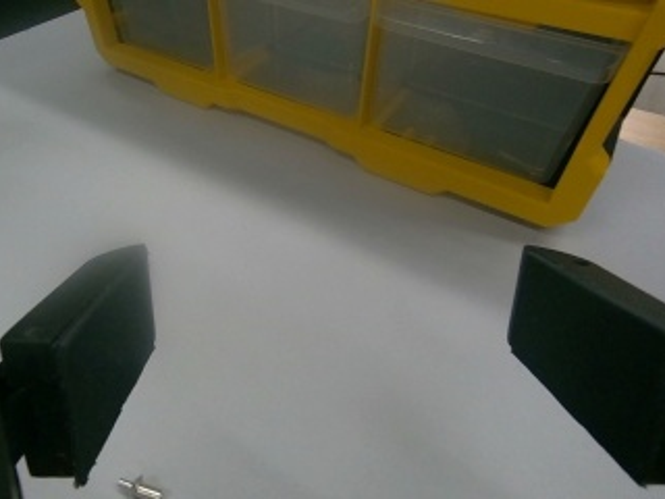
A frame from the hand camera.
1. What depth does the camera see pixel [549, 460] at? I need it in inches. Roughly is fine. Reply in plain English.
Measured from the camera, pixel [549, 460] is 7 inches away.
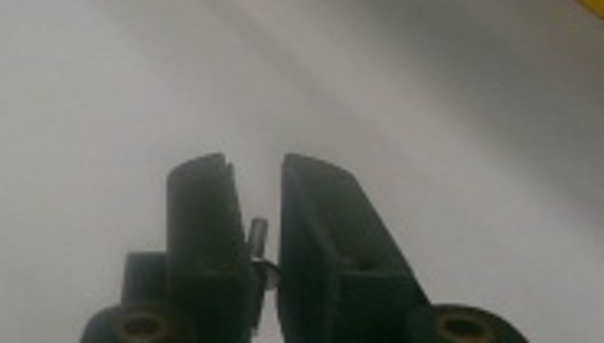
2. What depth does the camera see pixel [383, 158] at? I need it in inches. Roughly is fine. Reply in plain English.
Measured from the camera, pixel [383, 158] is 10 inches away.
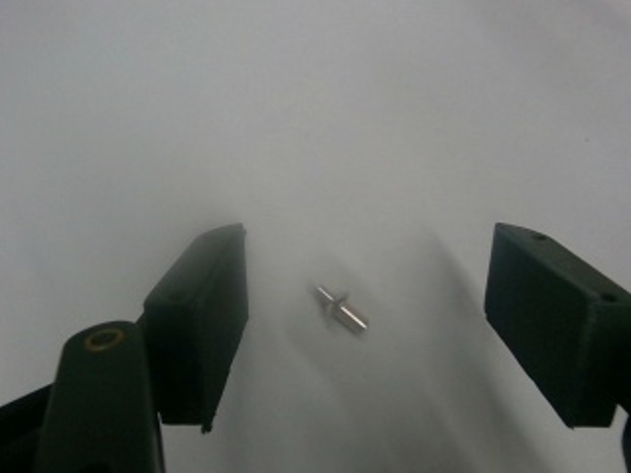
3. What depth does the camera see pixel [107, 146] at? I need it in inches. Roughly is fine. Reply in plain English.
Measured from the camera, pixel [107, 146] is 6 inches away.
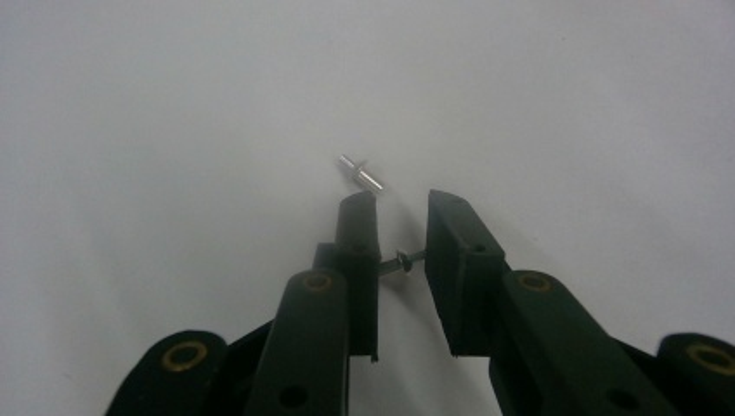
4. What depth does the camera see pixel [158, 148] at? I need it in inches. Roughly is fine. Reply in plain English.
Measured from the camera, pixel [158, 148] is 5 inches away.
